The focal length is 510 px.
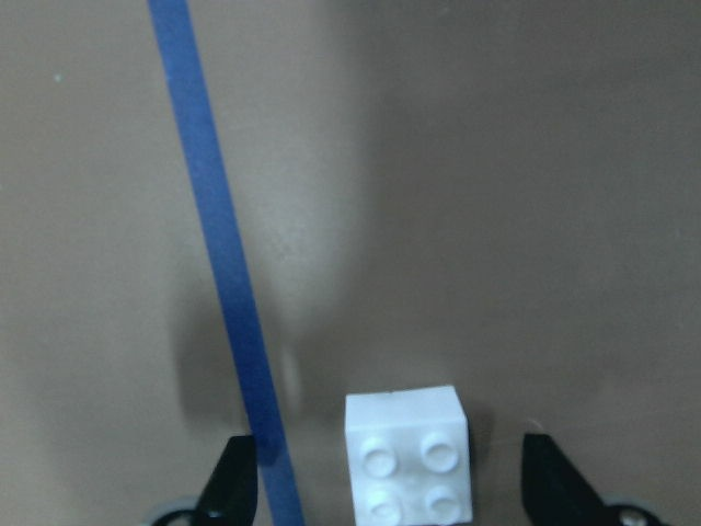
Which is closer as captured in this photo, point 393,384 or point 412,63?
point 412,63

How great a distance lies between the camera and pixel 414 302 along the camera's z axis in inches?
5.87

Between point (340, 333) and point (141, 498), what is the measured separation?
0.288 feet

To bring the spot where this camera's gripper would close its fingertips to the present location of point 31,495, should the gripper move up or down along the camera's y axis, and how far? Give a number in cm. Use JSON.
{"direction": "down", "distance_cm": 1.9}

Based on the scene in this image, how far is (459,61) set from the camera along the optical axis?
13.4cm

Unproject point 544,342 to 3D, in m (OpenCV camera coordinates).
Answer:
(0.057, 0.024, 0.151)

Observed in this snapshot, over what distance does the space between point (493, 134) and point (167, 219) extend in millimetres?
94

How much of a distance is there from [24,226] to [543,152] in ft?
0.488

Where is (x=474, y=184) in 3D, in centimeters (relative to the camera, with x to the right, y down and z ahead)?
(3.3, -2.2, 14.1)

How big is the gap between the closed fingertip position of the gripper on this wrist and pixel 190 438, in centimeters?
6.4

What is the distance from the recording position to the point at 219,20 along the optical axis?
0.435ft

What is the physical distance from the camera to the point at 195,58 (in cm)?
13.5

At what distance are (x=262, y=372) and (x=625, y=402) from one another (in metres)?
0.112

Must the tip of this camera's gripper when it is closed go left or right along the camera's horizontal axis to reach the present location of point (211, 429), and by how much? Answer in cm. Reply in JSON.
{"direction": "left", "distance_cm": 5.7}

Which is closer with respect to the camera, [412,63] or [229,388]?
[412,63]

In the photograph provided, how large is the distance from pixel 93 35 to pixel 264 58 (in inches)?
1.80

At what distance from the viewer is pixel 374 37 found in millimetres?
133

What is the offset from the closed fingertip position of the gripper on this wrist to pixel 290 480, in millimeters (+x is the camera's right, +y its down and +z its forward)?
(-33, 12, 3)

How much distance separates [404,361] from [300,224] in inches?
2.04

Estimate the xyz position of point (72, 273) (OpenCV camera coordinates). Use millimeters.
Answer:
(-83, 3, 149)

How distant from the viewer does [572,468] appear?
126 millimetres

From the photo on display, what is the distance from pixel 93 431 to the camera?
16.1 cm

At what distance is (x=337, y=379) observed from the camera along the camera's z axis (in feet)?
0.509

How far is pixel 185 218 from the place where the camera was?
5.70 inches
